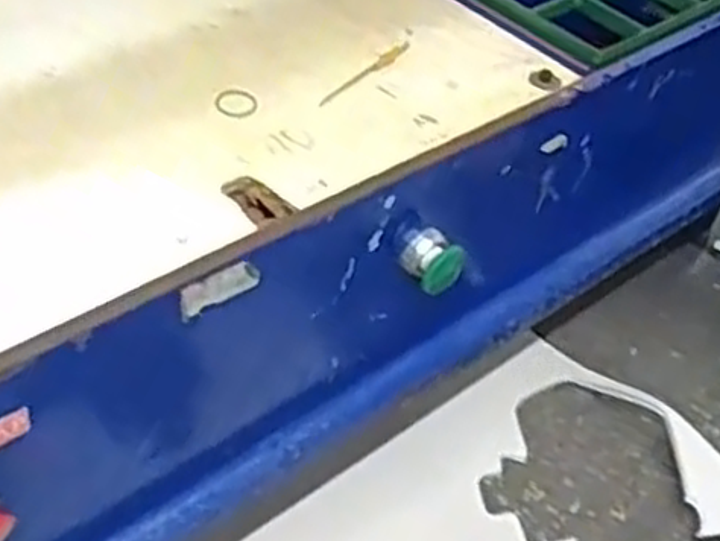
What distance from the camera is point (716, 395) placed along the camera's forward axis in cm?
95.2

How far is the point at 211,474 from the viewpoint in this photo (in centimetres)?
68.2

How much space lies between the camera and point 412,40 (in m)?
0.770

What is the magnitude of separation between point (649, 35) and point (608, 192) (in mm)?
143

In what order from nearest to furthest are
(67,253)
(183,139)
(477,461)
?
(67,253)
(183,139)
(477,461)

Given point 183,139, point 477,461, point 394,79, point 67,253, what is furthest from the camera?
point 477,461

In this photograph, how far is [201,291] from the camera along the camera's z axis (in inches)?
22.29

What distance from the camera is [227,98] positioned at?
69.5 centimetres

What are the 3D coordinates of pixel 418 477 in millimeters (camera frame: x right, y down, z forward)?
(47, 163, 832)

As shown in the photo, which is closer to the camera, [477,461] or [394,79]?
[394,79]

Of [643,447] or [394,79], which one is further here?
[643,447]

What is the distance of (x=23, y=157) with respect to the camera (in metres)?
0.611

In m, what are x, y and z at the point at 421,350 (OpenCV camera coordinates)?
(0.046, 0.059, 0.786)

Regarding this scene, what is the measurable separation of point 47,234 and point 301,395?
21.7cm

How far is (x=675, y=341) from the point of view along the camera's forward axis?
3.279 feet

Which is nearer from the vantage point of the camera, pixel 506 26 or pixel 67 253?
pixel 67 253

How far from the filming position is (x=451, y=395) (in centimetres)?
89.3

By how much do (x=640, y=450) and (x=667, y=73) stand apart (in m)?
0.320

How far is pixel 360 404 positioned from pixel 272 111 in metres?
0.224

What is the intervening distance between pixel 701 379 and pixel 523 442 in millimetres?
206

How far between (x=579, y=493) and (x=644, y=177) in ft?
0.916

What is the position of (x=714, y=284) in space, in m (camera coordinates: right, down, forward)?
(0.370, 0.015, 1.079)

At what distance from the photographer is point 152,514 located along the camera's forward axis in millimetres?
658
